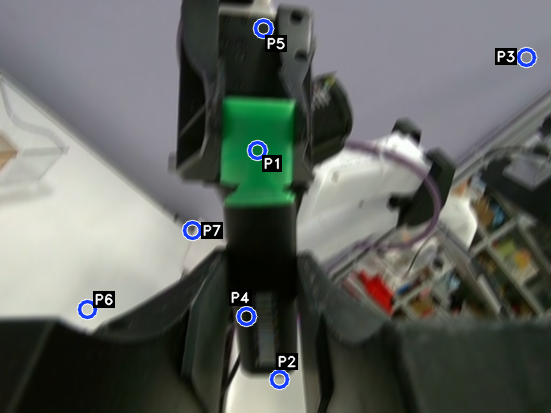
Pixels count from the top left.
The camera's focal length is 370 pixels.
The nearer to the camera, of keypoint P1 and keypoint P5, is keypoint P1.
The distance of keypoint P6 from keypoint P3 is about 82 cm.
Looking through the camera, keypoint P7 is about 76 cm away.
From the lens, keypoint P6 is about 41 cm away.
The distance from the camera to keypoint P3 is 67 cm.
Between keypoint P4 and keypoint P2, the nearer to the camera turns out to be keypoint P4.
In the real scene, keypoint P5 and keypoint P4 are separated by 16 cm, point to point.
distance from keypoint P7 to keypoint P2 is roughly 34 cm
